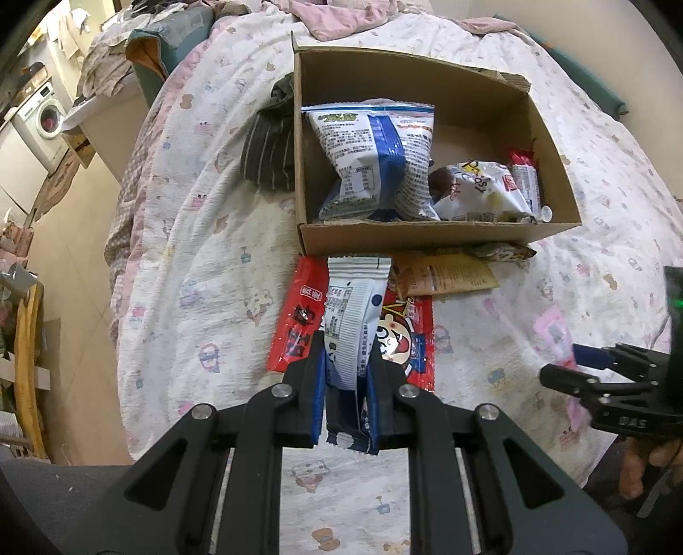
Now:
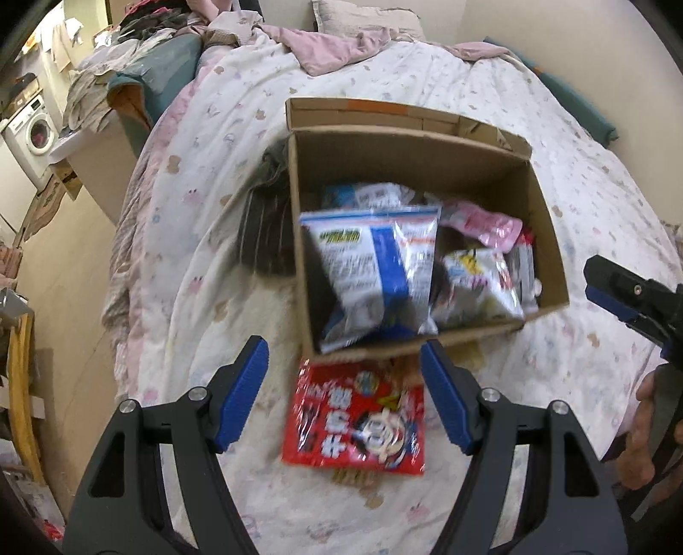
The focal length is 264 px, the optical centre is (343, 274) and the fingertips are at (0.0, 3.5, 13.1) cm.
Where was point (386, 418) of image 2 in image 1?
[390, 325]
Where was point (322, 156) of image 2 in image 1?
[325, 77]
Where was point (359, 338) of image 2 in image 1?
[356, 213]
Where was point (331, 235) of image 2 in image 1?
[329, 117]
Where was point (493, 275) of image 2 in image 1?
[497, 179]
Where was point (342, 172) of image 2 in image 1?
[345, 93]
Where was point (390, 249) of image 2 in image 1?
[387, 130]
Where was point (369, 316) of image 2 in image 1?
[364, 185]
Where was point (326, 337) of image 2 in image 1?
[322, 212]
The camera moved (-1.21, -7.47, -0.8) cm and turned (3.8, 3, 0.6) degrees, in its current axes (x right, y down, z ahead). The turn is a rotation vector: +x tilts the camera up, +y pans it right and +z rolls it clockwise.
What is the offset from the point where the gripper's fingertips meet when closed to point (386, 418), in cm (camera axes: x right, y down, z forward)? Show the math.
In image 1: (390, 325)
Lens distortion: too large to triangulate
Depth by eye ~ 20.6 cm
Right of the camera ~ 3.8 cm
Down from the camera ~ 12.8 cm
From the fingertips = (right, down, depth) - fingertips = (3.8, 12.8, 20.6) - (0.0, 3.5, 13.1) = (3.8, 9.3, 7.5) cm
Would the fingertips close on that exact spot? no
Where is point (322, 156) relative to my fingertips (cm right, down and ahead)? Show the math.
In image 1: (325, 77)
Lens distortion: too large to triangulate
Depth by eye ~ 22.7 cm
Right of the camera ~ -2.0 cm
Down from the camera ~ -10.9 cm
From the fingertips = (right, down, depth) - fingertips = (-2.0, -10.9, 22.7) - (0.0, 3.5, 13.1) = (-2.0, -14.4, 9.6) cm
Would the fingertips close on that exact spot? no
